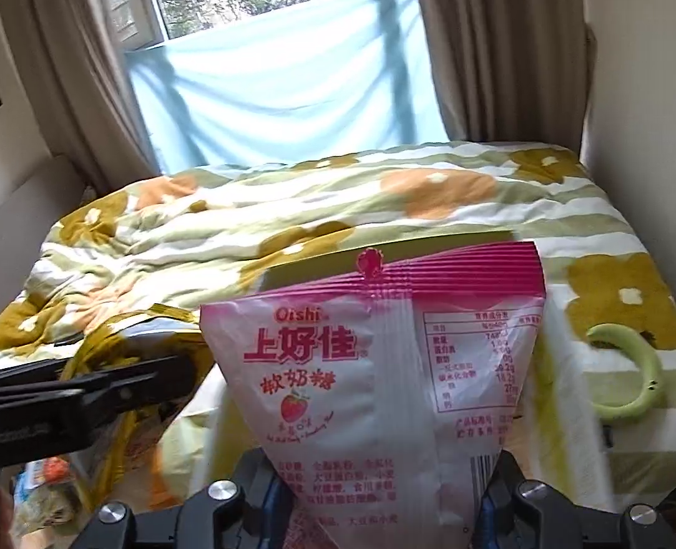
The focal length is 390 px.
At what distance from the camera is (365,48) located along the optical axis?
1290mm

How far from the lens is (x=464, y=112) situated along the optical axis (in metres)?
1.227

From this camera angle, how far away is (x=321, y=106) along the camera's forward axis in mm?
1453

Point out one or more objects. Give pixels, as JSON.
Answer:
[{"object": "green ring", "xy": [630, 375]}]

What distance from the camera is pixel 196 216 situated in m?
1.132

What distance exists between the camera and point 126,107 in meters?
1.330

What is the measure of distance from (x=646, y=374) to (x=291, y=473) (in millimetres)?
620

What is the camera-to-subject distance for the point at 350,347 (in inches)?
3.31

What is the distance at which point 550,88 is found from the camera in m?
1.108

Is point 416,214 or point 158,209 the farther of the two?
point 158,209

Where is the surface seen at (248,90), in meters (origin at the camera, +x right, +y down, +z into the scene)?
(-0.378, -0.762, 1.429)

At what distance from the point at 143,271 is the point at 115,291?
0.113 meters

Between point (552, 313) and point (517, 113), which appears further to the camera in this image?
point (517, 113)

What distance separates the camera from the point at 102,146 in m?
1.373

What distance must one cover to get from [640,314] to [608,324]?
8.4cm

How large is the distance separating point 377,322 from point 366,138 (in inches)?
60.65

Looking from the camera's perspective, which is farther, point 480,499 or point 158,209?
point 158,209

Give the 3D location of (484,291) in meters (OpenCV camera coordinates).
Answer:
(0.036, 0.004, 0.090)
